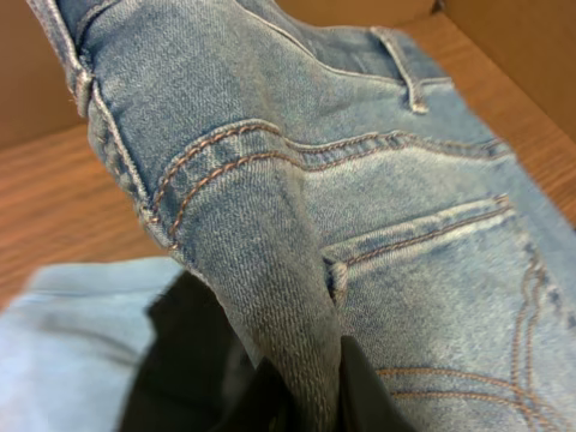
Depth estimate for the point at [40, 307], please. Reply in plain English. The point at [40, 307] appears at a camera distance of 15.9 cm.
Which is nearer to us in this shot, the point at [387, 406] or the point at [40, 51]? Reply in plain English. In the depth comparison of the point at [387, 406] and the point at [40, 51], the closer one is the point at [387, 406].
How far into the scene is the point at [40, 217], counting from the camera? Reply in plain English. From the viewpoint of this photo, the point at [40, 217] is 19.4 cm away.
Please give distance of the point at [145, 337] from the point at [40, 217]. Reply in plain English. The direct distance between the point at [145, 337] and the point at [40, 217] works out to 8.6 cm.
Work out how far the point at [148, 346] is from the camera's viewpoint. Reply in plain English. The point at [148, 346] appears at a camera distance of 15.5 cm.
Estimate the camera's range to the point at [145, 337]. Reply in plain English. From the viewpoint of this photo, the point at [145, 337] is 15.8 cm away.
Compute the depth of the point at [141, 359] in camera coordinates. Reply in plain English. Seen from the camera, the point at [141, 359] lies at a depth of 15.0 cm.
